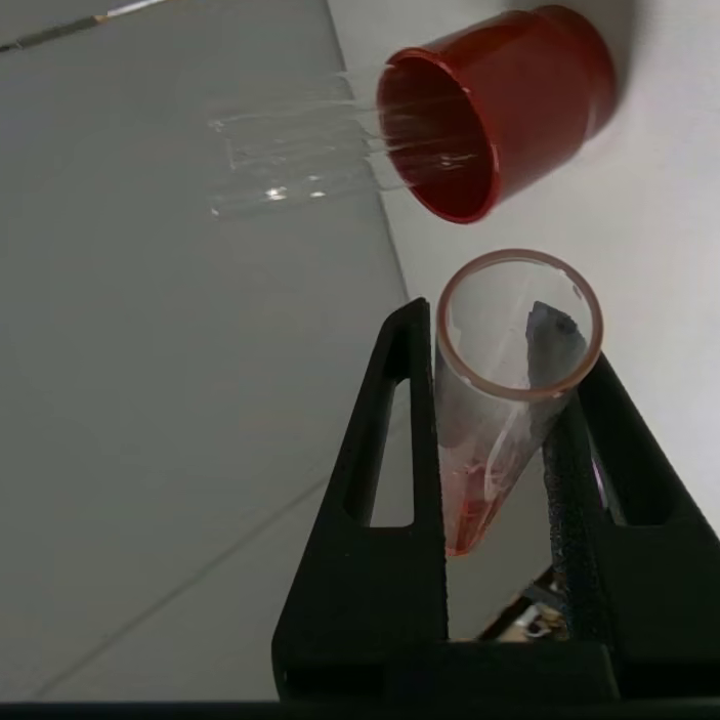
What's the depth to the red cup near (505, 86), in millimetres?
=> 275 mm
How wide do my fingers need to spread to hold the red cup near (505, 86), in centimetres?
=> 7.3 cm
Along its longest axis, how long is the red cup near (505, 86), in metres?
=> 0.114 m
